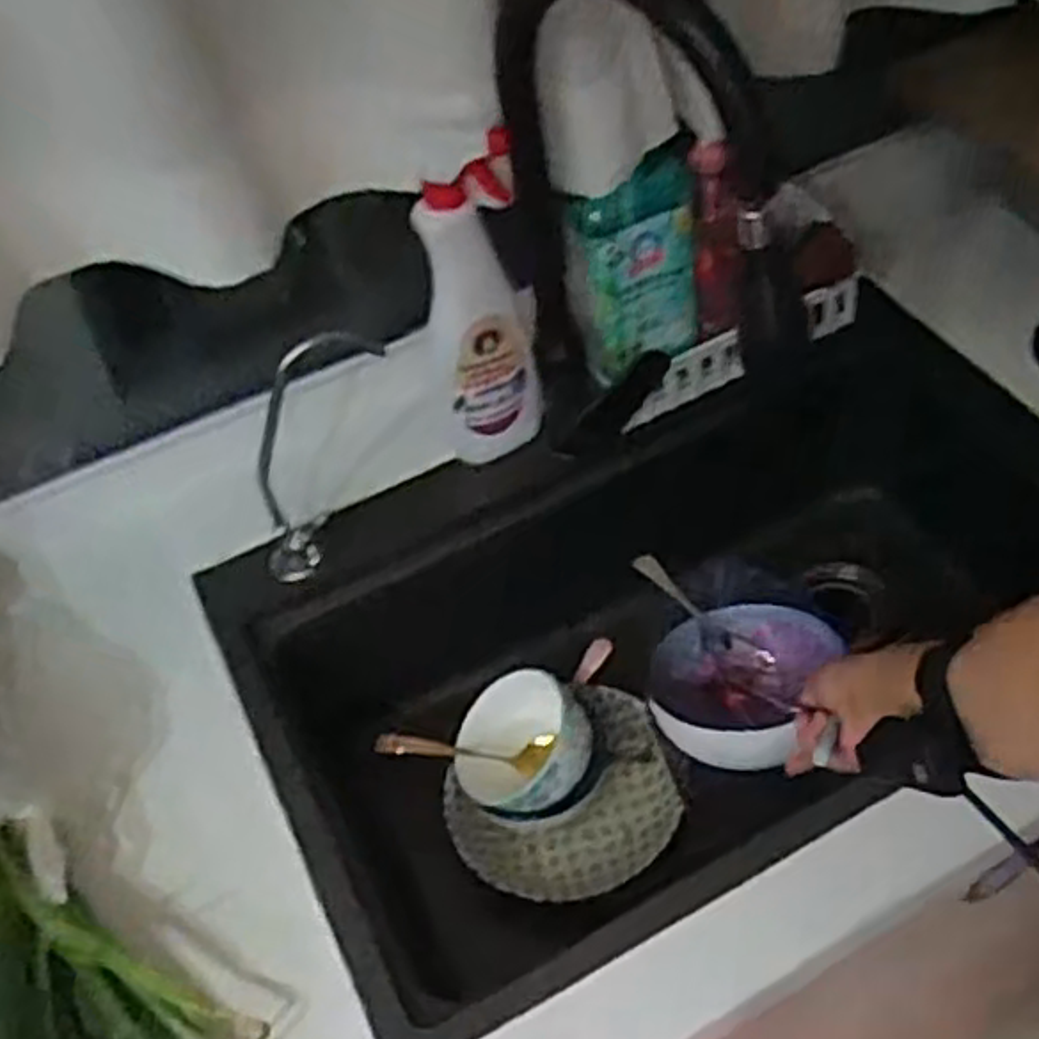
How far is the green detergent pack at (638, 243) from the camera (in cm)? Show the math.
Edge pixels: (659, 145), (676, 356)
Real size ≈ 17.5 cm
Size in pixels = √((676 − 659)² + (356 − 145)²) = 212 px
Focal length ≈ 1110 px
Depth = focal length × real size / size in pixels = 1110 × 17.5 / 212 = 91.6 cm
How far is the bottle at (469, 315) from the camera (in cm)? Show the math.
Edge pixels: (460, 171), (499, 458)
Real size ≈ 23.0 cm
Size in pixels = √((499 − 460)² + (458 − 171)²) = 290 px
Depth = focal length × real size / size in pixels = 1110 × 23.0 / 290 = 88.0 cm
